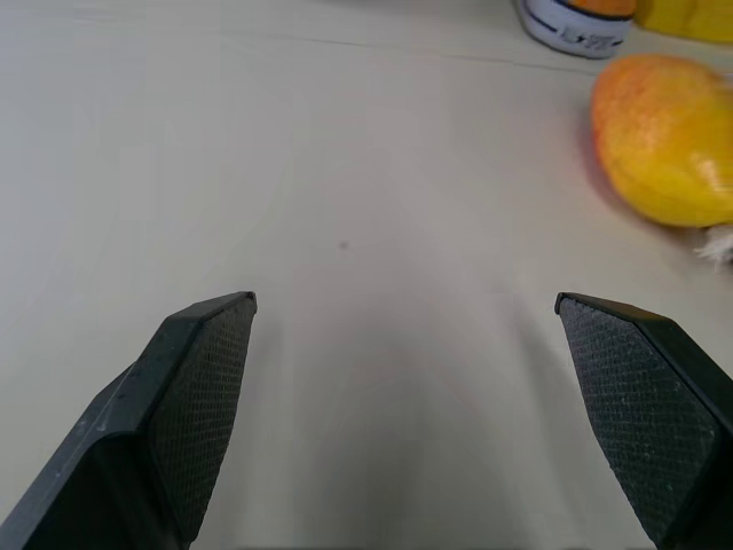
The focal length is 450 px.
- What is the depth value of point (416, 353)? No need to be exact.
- 0.13 metres
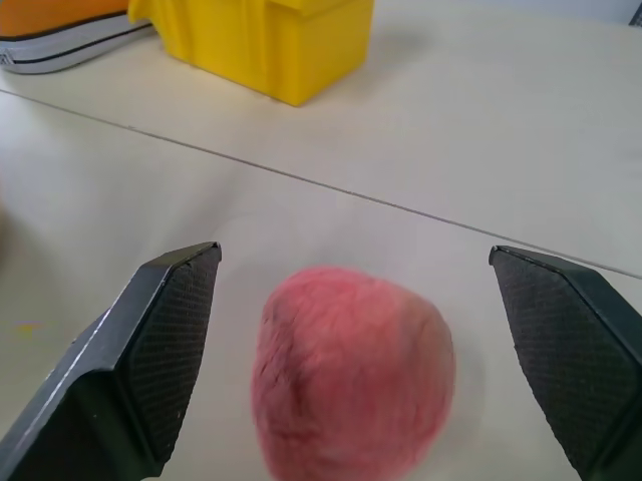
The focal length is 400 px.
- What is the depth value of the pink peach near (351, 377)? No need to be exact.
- 0.10 metres
